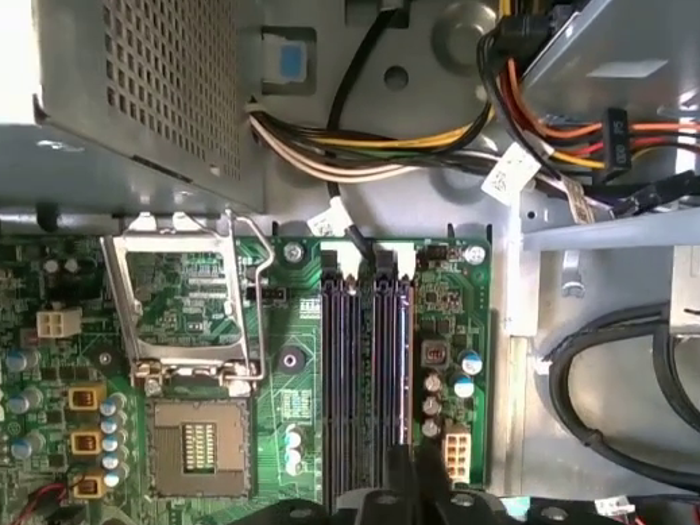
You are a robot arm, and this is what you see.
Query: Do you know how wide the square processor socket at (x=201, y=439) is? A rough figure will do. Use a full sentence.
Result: To fit around the square processor socket at (x=201, y=439), the fingers should spread 0.04 metres.
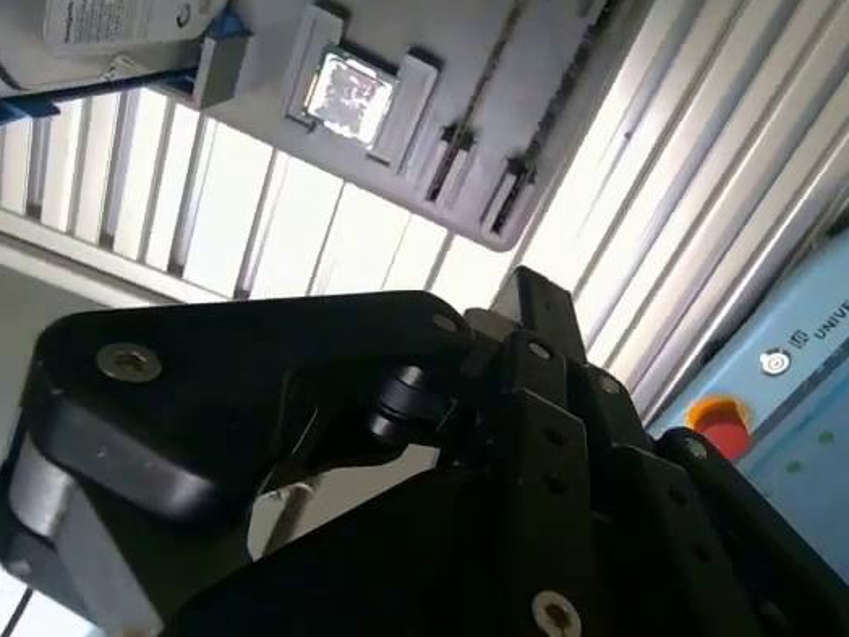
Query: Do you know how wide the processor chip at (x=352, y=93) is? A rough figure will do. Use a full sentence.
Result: To fit around the processor chip at (x=352, y=93), the fingers should spread 0.04 metres.
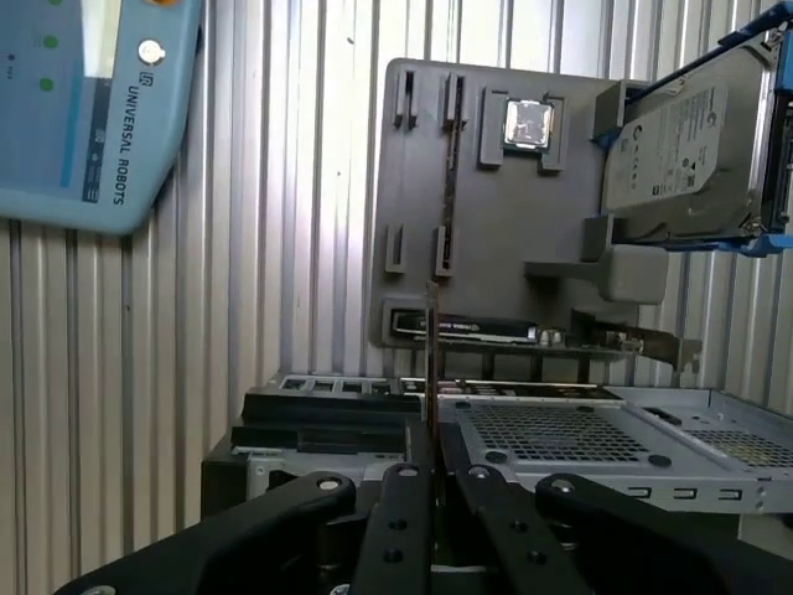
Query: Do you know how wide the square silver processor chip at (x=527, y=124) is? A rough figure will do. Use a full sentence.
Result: To fit around the square silver processor chip at (x=527, y=124), the fingers should spread 0.03 metres.
